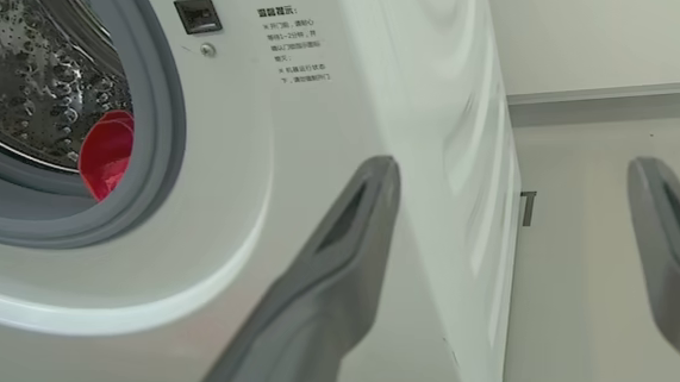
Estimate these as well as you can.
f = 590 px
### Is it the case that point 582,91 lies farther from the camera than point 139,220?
yes

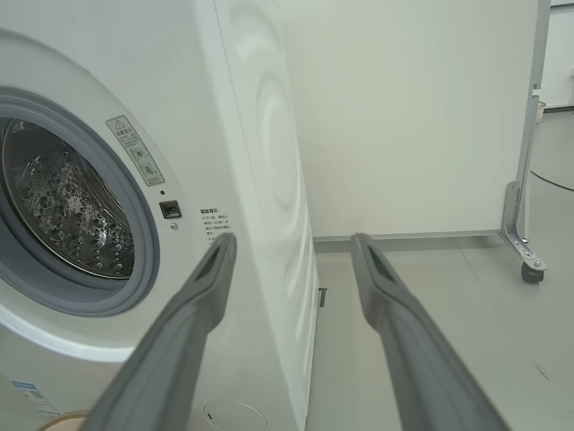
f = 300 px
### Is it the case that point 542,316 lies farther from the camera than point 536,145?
no

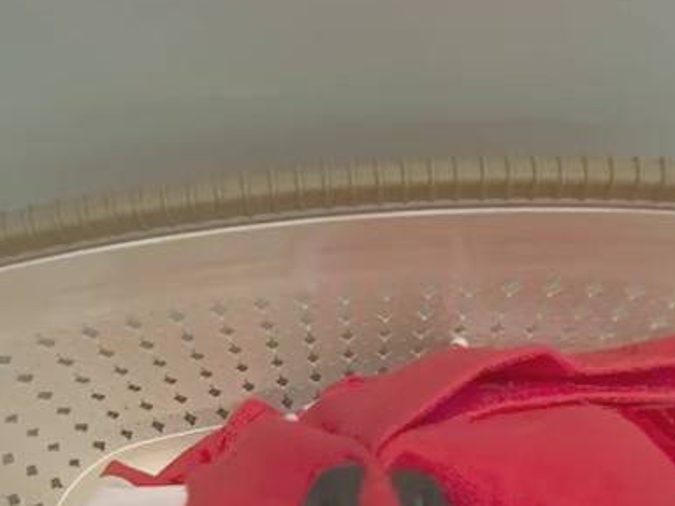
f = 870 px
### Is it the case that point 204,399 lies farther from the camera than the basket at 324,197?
yes

